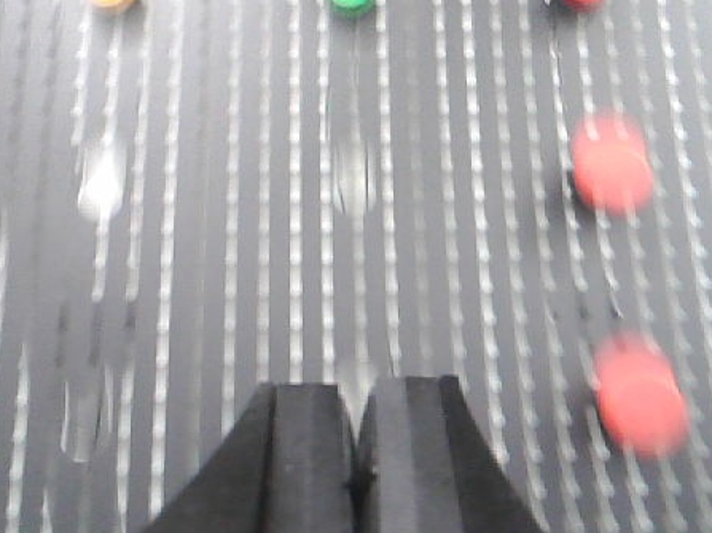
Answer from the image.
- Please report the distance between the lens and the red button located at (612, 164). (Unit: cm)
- 37.2 cm
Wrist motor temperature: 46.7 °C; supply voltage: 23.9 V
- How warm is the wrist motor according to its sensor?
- The wrist motor is at 46.7 °C.
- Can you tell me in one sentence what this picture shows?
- A dark gripper is in front of a grey surface with rows of pale dotted lines, several round red objects, and bits of green and orange at the top edge.
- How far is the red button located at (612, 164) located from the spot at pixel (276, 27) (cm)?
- 19.2 cm
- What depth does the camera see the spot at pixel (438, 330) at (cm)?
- 37.9 cm
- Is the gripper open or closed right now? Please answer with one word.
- Closed
